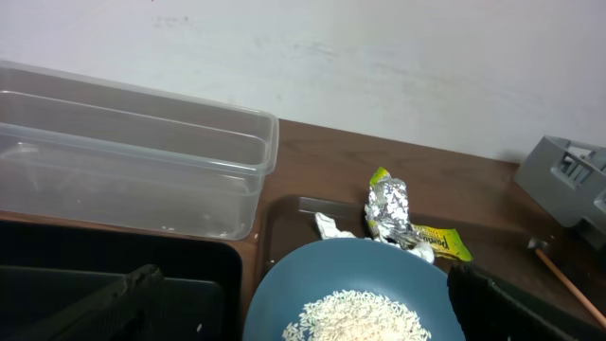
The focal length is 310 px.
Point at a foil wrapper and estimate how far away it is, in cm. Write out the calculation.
Position in the image: (388, 218)
Edge pixels: (366, 215), (408, 203)
Span in pixels = sqrt((408 - 366)^2 + (215 - 203)^2) = 44 px
Actual span ≈ 5.3 cm
Distance = focal length * actual span / span in pixels = 310 * 5.3 / 44 = 37.3 cm
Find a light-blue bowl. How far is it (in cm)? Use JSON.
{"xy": [331, 265], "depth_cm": 28.4}
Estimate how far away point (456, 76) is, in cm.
59.3
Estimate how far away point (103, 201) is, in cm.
28.1
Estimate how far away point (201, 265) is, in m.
0.263
